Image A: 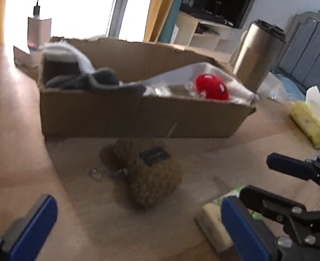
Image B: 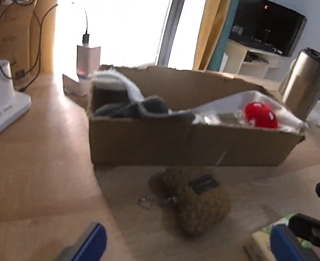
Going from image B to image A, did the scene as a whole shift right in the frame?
no
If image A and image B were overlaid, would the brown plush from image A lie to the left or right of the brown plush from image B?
left
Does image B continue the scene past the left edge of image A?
yes
